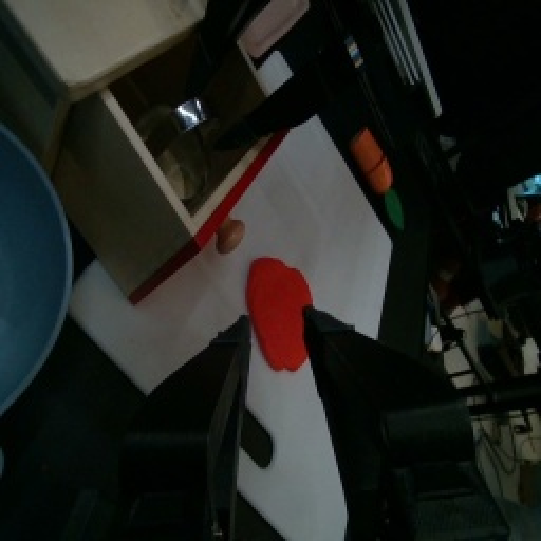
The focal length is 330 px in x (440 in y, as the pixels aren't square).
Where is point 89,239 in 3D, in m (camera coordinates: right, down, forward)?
(-0.128, -0.017, 0.232)

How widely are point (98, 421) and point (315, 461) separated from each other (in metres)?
0.20

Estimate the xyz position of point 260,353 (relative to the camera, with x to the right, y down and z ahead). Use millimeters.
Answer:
(-9, 58, 310)

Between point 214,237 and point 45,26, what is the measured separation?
0.18 m

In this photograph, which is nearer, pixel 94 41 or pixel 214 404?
pixel 214 404

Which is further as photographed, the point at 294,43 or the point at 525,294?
the point at 525,294

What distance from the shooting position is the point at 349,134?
0.54 meters

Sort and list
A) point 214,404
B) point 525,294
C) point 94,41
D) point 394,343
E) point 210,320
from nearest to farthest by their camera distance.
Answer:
point 214,404
point 94,41
point 210,320
point 394,343
point 525,294

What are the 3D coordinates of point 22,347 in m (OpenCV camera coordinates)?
(-0.136, 0.031, 0.179)

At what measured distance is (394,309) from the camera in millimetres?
487

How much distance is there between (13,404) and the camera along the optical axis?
18.9 cm

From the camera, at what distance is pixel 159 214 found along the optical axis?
183 mm

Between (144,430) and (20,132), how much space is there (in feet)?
0.60

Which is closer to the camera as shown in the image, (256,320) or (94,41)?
(94,41)

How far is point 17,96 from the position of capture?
17.0 cm

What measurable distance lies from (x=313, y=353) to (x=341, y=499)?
249mm

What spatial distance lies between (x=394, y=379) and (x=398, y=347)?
1.370 feet

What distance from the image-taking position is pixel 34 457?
18.9 centimetres

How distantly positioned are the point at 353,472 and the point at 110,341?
0.614 feet

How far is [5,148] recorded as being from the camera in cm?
17.6

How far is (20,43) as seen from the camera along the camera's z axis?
0.14 m

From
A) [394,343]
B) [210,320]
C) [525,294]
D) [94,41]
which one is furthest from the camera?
[525,294]

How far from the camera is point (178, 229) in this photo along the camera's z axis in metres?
0.18
